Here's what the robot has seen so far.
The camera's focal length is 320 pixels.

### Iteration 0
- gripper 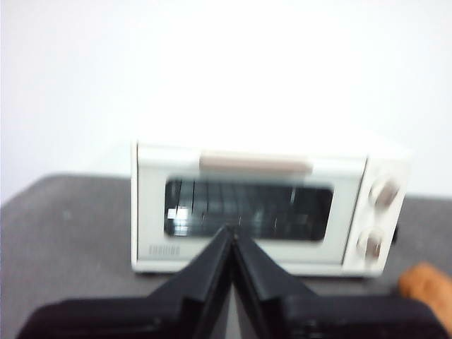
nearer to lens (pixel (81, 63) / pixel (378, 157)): Pixel (378, 157)
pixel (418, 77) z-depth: 0.761 metres

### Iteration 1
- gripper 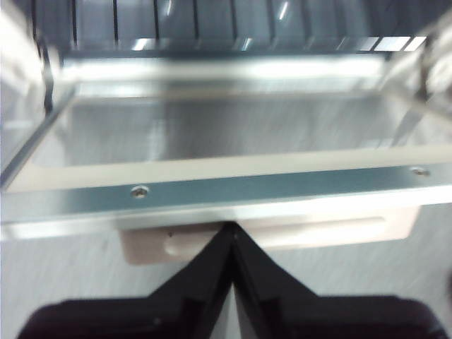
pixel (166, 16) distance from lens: 0.237 metres
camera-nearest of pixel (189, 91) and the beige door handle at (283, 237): The beige door handle at (283, 237)

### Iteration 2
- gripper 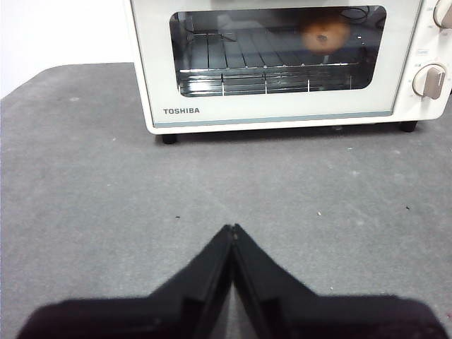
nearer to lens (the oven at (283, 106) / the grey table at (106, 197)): The grey table
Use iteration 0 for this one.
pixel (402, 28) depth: 0.721 metres
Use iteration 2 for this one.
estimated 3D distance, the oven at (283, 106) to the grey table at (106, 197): 0.220 metres
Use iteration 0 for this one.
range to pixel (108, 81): 0.729 metres
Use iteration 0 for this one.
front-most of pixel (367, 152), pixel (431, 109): Pixel (367, 152)
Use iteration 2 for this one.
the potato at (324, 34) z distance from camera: 0.335 metres
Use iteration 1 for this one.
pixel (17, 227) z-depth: 0.113 metres
